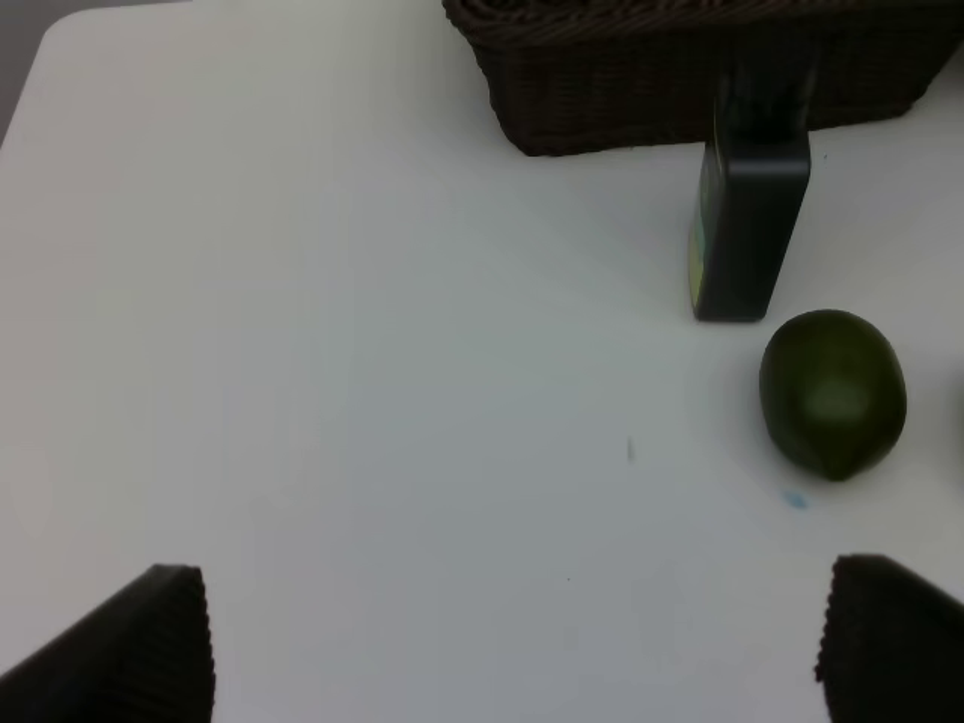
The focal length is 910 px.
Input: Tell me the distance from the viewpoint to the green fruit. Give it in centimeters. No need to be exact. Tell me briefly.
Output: 37 cm, roughly.
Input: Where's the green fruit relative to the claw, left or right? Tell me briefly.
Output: Hmm, right.
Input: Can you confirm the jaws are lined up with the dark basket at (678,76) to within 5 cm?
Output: No
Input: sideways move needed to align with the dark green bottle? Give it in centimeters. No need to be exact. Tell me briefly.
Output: Close to 11 cm right.
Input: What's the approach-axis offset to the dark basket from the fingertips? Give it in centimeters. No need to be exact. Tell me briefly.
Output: About 38 cm, forward only.
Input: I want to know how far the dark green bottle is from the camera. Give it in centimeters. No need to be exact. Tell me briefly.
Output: 38 cm.
